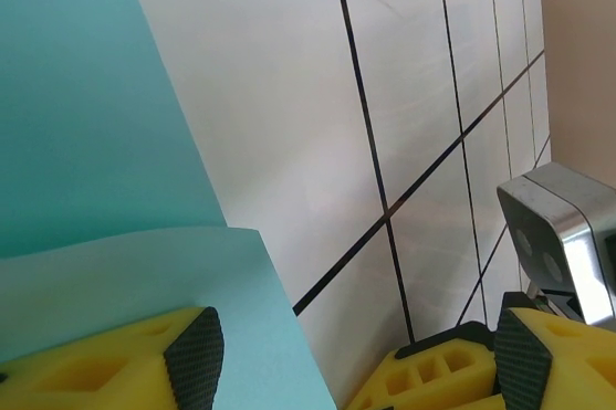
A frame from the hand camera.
From the end effector fingertips to the paper at (100, 155) it is 6.3 cm.
